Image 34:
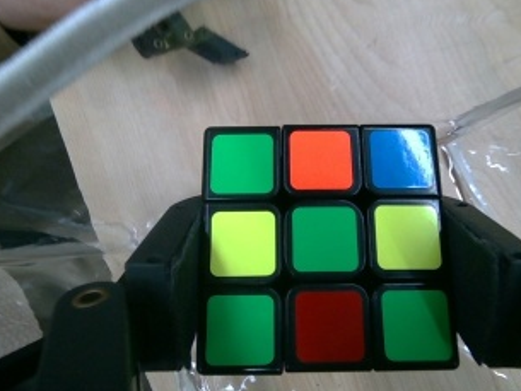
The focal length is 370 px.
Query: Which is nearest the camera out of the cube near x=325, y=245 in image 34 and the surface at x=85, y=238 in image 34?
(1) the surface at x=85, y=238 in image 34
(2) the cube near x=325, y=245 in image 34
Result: 2
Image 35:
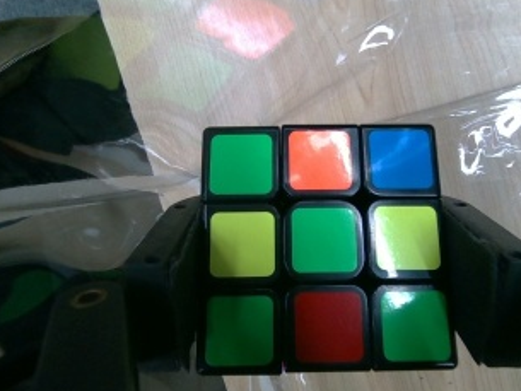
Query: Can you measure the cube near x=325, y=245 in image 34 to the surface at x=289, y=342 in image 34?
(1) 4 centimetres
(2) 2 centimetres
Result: 2
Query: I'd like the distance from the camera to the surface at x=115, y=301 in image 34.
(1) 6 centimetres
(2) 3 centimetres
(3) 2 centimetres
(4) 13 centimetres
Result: 1
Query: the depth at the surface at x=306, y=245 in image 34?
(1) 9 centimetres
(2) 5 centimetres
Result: 1
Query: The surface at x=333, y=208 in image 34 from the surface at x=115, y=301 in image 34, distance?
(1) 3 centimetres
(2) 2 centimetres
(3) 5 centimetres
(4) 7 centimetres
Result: 3
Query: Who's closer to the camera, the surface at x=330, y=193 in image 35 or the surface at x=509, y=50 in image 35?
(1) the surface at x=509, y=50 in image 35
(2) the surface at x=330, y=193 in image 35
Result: 2
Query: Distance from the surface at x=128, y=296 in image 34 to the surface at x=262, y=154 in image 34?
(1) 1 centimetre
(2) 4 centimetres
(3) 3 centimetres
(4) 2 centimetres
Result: 2
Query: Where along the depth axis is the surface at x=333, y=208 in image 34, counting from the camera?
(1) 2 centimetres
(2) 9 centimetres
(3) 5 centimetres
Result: 2
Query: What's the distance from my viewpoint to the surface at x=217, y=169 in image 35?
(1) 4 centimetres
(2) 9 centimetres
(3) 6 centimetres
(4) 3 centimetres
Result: 2
